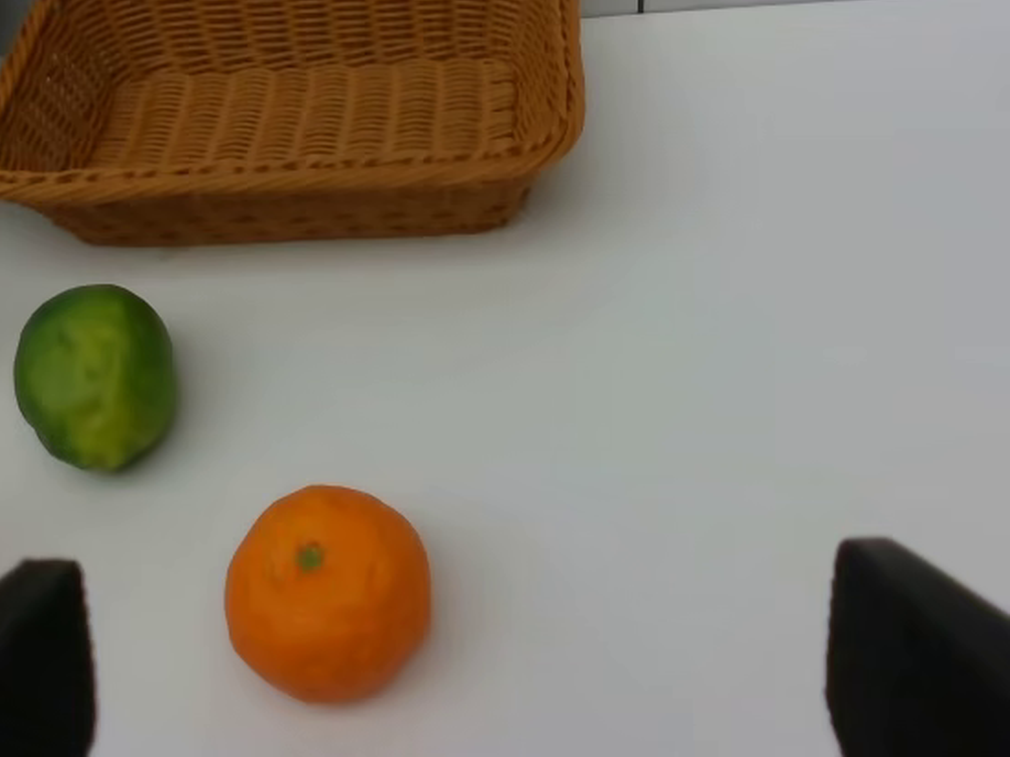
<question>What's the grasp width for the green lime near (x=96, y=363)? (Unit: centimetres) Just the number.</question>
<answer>6.2</answer>
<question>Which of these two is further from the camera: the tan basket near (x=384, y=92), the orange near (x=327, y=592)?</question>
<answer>tan basket</answer>
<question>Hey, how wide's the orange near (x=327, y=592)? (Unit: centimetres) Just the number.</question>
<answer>6.8</answer>
